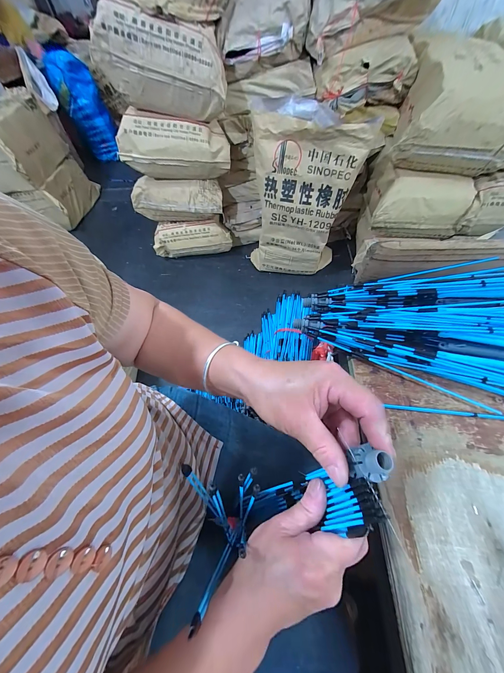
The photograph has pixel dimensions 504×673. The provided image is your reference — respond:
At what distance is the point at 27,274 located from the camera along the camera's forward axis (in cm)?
14.8

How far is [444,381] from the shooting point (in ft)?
0.96

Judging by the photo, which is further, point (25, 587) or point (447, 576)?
point (447, 576)

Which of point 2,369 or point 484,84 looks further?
point 484,84

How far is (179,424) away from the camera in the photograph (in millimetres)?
388

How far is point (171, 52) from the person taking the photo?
1.00m

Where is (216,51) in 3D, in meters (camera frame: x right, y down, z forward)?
(-0.150, -1.201, 1.057)

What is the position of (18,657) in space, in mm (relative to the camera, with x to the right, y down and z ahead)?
(-104, 143, 111)

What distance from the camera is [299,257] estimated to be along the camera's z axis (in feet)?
4.68

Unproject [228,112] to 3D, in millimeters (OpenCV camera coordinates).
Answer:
(-120, -1134, 1271)

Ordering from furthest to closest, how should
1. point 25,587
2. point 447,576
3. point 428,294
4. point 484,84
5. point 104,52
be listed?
point 104,52, point 484,84, point 428,294, point 447,576, point 25,587

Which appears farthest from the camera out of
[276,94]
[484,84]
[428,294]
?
[276,94]

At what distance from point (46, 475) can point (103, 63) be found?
64.71 inches

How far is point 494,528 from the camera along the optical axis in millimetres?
216

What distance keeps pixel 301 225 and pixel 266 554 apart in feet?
4.27

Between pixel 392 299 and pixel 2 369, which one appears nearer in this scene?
pixel 2 369

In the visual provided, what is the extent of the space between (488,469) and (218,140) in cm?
154.0

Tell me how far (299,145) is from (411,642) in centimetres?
130.9

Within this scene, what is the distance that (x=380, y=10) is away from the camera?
0.94 meters

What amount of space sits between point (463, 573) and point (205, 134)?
1.59 m

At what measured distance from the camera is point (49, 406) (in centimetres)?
13.8

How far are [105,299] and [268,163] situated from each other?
3.867 ft

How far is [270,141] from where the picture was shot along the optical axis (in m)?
1.04
